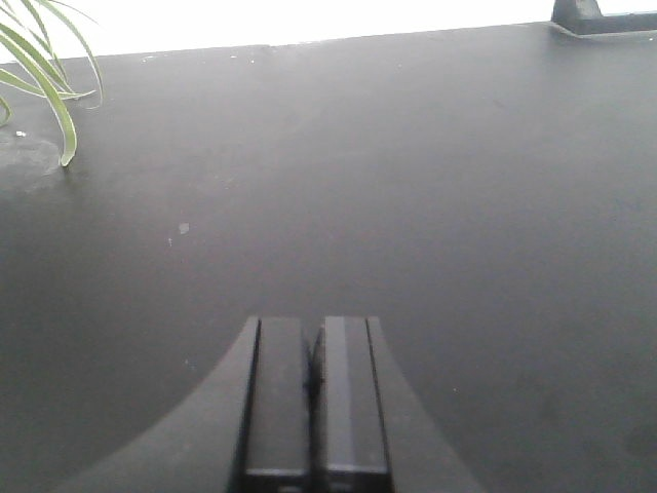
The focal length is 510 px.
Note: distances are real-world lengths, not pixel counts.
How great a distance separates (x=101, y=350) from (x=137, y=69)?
1.761ft

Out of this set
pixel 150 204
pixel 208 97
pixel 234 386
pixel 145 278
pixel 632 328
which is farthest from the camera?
pixel 208 97

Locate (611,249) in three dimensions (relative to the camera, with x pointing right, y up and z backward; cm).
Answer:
(19.4, -1.7, -33.6)

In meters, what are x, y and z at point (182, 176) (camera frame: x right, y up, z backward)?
(-0.123, 0.043, -0.467)

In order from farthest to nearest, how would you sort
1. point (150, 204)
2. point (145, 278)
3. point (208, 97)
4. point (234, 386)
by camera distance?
point (208, 97) > point (150, 204) > point (145, 278) > point (234, 386)

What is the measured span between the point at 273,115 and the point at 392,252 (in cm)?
27.6

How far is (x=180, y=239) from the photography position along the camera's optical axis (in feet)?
1.26

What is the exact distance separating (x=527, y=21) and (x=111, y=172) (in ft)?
2.15

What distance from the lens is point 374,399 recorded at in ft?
0.29

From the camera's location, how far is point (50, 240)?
39.2 cm

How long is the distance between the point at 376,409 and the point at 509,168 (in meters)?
0.39

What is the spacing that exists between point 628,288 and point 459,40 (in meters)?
0.52

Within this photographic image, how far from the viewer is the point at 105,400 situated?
26.5cm

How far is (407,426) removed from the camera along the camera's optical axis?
0.268ft

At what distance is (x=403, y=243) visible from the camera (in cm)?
35.7

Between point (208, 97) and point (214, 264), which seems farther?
point (208, 97)

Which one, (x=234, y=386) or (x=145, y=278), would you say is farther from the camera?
(x=145, y=278)

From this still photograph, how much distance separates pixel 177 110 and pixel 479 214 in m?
0.38

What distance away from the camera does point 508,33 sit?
2.438ft

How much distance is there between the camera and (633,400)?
24.2 centimetres

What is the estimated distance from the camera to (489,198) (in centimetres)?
39.7

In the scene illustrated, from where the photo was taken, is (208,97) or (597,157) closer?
(597,157)

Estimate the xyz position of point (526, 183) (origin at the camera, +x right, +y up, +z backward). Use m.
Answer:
(0.169, 0.032, -0.411)
